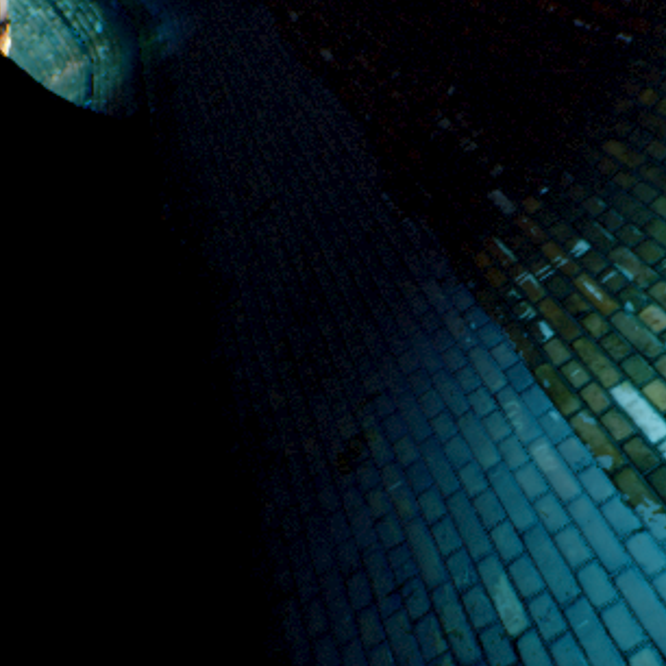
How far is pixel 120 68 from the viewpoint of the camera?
9.84 metres

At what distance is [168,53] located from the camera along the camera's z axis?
9.21m

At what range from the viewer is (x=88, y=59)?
10848 millimetres

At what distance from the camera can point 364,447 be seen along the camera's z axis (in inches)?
117

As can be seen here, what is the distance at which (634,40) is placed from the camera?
137 inches

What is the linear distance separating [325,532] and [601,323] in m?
1.39

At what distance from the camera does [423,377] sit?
3052 millimetres

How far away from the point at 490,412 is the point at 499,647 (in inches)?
36.9

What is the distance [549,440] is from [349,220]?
7.33 ft

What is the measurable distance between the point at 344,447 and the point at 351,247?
1450 mm

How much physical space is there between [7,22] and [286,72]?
12.3 m

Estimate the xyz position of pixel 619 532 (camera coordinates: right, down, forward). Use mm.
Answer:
(919, 642, 2070)

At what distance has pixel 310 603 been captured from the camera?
257 centimetres

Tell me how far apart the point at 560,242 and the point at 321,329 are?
1.31 meters

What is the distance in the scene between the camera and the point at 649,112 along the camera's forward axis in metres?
3.18

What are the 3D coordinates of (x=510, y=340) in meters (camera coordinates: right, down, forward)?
(0.77, 0.04, 2.90)

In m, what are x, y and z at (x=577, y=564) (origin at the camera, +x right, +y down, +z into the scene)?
(0.79, 0.75, 2.08)

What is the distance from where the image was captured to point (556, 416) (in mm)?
2509
